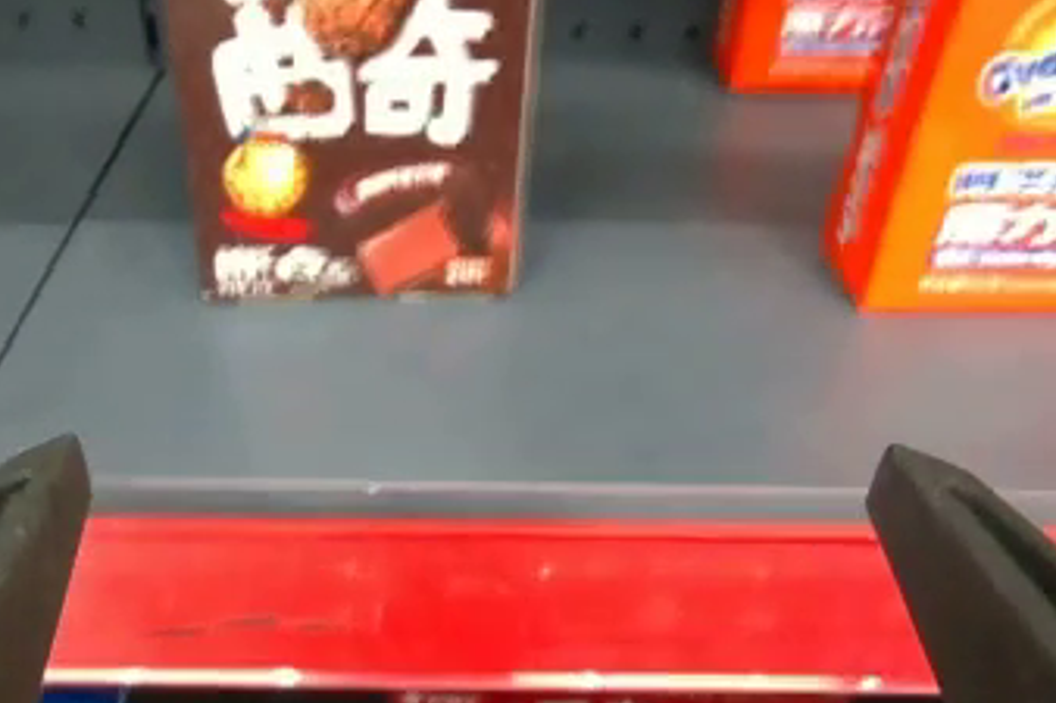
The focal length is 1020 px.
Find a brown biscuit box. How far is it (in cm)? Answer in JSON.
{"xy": [351, 48], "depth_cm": 26.0}
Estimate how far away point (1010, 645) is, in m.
0.097
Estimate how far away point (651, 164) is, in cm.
38.5
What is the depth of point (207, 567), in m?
0.241
